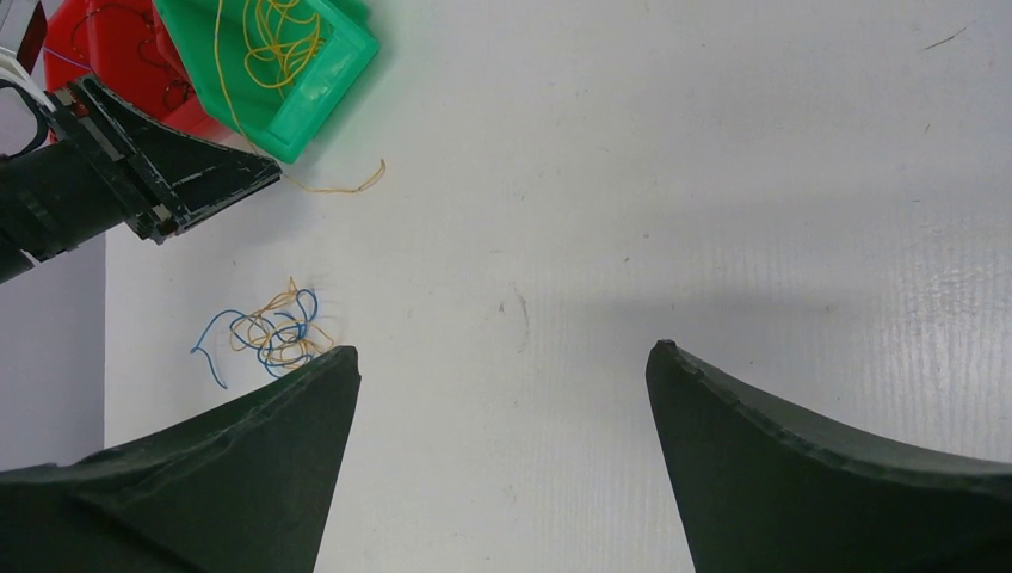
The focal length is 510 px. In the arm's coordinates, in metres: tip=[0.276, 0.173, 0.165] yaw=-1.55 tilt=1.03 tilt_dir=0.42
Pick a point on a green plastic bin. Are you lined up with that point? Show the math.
Green plastic bin: pixel (283, 119)
Going straight down, the gripper lands at: (650, 322)
Offset right in the picture ~ -0.258 m
Offset up in the picture ~ 0.145 m
Picture right, in the arm's axes = (cos(yaw), sin(yaw)) = (cos(-1.55), sin(-1.55)) = (0.021, -1.000)
Picture up, in the arm's axes = (-sin(yaw), cos(yaw)) = (1.000, 0.021)
Move = offset right * picture right + offset up * picture up = -0.258 * (0.021, -1.000) + 0.145 * (1.000, 0.021) = (0.140, 0.261) m
New position = tip + move = (0.276, 0.173) + (0.140, 0.261) = (0.416, 0.434) m
Distance to move = sqrt(0.140**2 + 0.261**2) = 0.296 m
Lined up (within 0.02 m)? 0.296 >= 0.02, so no
